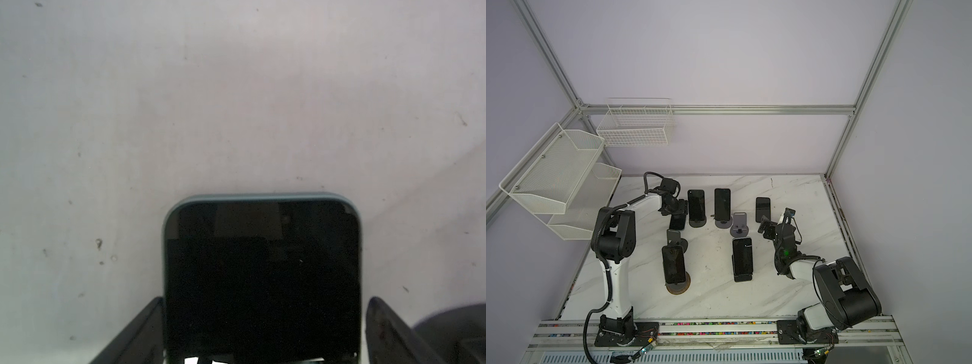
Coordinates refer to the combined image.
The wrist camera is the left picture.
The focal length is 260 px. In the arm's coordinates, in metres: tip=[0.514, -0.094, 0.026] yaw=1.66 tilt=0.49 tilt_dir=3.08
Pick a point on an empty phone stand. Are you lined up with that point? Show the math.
Empty phone stand: pixel (482, 349)
Where the gripper would land: (266, 315)
Gap right in the picture ≈ 0.088 m
Gap up in the picture ≈ -0.018 m
Picture right, in the arm's axes = (cos(yaw), sin(yaw)) = (cos(1.66), sin(1.66)) = (-0.089, 0.996)
Picture up, in the arm's axes = (-sin(yaw), cos(yaw)) = (-0.996, -0.089)
Move = gap right * picture right + gap up * picture up = 0.088 * (-0.089, 0.996) + (-0.018) * (-0.996, -0.089) = (0.010, 0.089) m
Target = tip + move = (0.514, -0.094) + (0.010, 0.089) = (0.524, -0.005) m
Length of the move = sqrt(0.010^2 + 0.089^2) = 0.090 m
Lined up (within 0.02 m)? 0.090 >= 0.02, so no
